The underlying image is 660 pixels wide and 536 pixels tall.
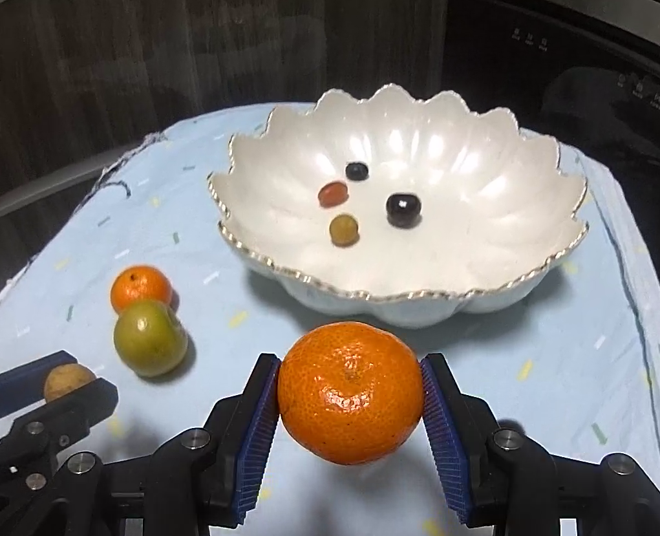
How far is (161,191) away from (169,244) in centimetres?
8.7

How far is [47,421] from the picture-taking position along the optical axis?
0.112 metres

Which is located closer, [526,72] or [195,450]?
[195,450]

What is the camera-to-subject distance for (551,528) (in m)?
0.049

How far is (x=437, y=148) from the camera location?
0.371m

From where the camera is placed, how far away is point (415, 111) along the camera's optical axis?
379 mm

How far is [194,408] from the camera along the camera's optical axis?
0.222 metres

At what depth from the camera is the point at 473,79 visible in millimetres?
600

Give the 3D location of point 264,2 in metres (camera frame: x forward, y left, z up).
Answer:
(0.510, 0.106, 0.406)

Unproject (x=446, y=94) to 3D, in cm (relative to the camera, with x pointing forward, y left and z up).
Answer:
(36.8, -11.8, 17.8)

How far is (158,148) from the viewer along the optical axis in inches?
17.61

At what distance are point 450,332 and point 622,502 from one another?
20.3 cm

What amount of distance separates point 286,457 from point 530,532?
171 mm

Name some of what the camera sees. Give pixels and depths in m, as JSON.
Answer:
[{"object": "blueberry", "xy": [358, 172], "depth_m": 0.366}, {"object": "built-in appliance", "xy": [635, 83], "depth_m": 0.327}, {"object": "white scalloped bowl", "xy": [507, 198], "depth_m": 0.320}, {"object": "red cherry tomato", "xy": [332, 194], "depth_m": 0.339}, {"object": "dark cherry", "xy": [402, 209], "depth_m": 0.309}, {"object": "yellow-green grape", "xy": [344, 229], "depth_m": 0.299}]

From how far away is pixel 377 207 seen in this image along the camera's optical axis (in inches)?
13.45

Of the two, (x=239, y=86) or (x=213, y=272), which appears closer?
(x=213, y=272)

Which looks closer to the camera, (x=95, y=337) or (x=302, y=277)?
(x=302, y=277)

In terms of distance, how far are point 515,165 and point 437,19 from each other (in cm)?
46.4
